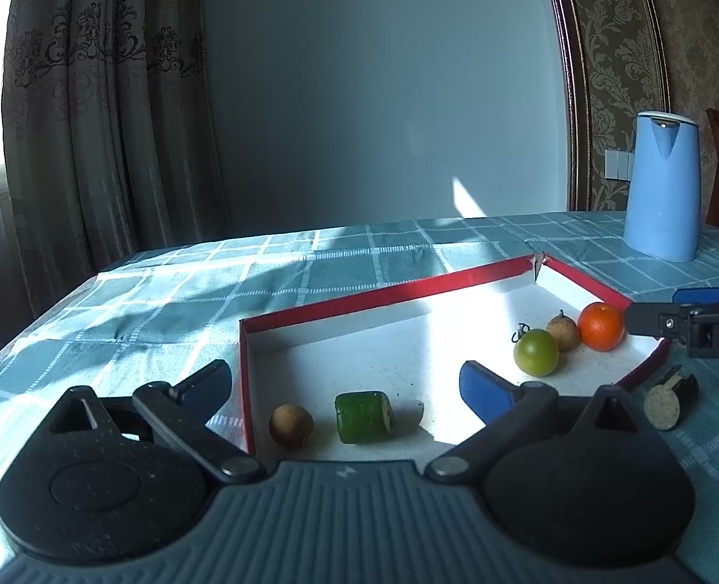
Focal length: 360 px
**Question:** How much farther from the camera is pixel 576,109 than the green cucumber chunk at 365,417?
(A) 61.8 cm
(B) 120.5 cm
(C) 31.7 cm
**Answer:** A

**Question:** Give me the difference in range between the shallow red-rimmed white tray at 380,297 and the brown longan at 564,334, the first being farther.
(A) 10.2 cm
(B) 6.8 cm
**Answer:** B

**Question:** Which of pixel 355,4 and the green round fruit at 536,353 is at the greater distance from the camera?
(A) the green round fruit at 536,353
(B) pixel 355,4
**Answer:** B

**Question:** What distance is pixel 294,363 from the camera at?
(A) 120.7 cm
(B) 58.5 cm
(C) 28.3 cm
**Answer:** C

